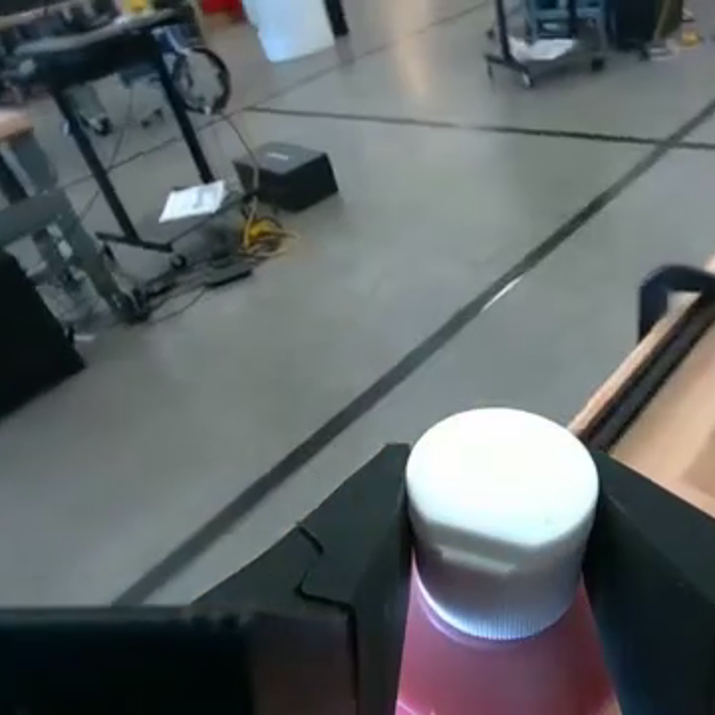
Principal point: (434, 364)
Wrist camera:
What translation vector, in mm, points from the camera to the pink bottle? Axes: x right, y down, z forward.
[10, 43, 97]
